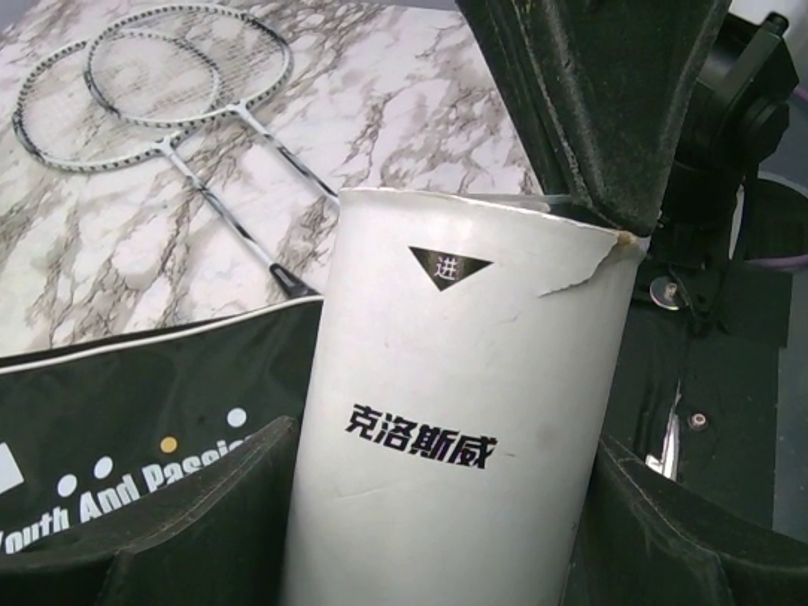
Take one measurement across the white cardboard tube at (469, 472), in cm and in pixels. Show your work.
Physical span: about 5.4 cm
Opposite edges: (299, 444), (585, 492)
Span in pixels = sqrt((585 - 299)^2 + (492 - 444)^2) = 290 px
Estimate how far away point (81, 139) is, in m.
0.56
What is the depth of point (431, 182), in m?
0.49
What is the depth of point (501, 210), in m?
0.09
